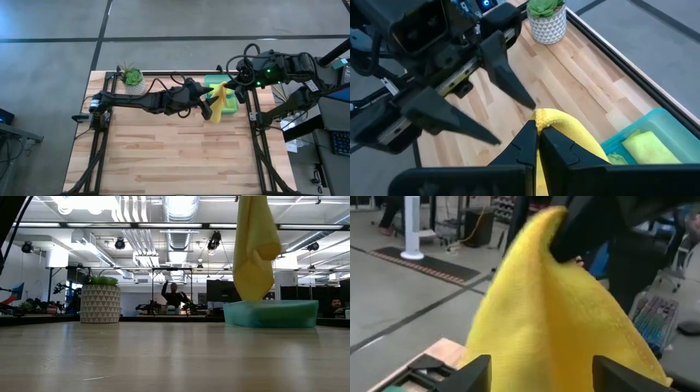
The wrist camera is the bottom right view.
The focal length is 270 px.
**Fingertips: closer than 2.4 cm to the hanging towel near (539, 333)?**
yes

